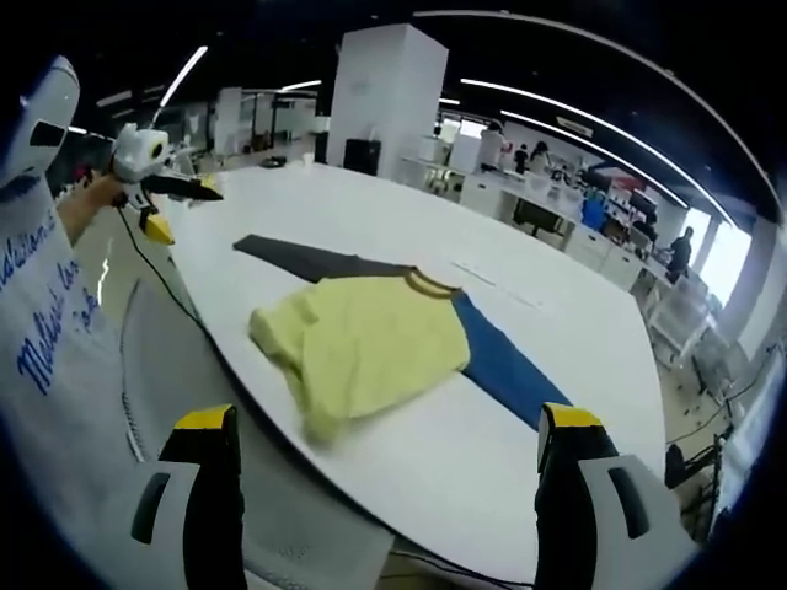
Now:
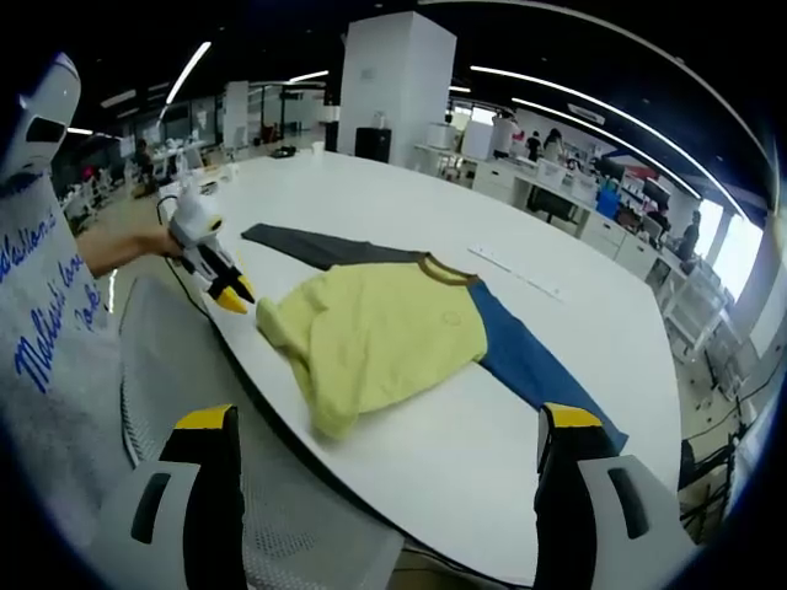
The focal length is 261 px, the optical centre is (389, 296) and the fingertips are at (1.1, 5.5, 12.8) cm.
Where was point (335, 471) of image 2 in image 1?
[326, 473]
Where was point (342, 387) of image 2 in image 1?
[334, 394]
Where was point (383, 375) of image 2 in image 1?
[372, 383]
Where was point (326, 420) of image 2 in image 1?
[319, 425]
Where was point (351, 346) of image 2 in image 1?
[341, 355]
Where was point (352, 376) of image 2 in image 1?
[343, 384]
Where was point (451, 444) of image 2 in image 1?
[438, 448]
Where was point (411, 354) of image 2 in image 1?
[398, 364]
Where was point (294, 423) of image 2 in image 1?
[287, 427]
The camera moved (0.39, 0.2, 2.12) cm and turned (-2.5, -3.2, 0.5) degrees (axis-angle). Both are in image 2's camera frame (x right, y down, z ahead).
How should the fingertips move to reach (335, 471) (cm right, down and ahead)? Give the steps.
In image 1: (326, 473)
Lens distortion: too large to triangulate
Estimated depth ≈ 23.4 cm
Right of the camera ≈ -5.9 cm
Down from the camera ≈ 19.1 cm
Offset = (right, down, depth) − fingertips = (-5.9, 19.1, 23.4) − (1.1, 5.5, 12.8) = (-7.0, 13.6, 10.6) cm
Between the fingers? no
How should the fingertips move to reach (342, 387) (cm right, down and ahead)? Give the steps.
In image 1: (334, 394)
Lens distortion: small
Without the rotation = (334, 394) rotated by (2.5, 3.2, -0.5) degrees = (351, 381)
Shift in x = 351 − 342 = 9 px, too small to triangulate
Estimated depth ≈ 28.2 cm
Right of the camera ≈ -5.3 cm
Down from the camera ≈ 10.4 cm
Offset = (right, down, depth) − fingertips = (-5.3, 10.4, 28.2) − (1.1, 5.5, 12.8) = (-6.4, 4.9, 15.4) cm
Between the fingers? no
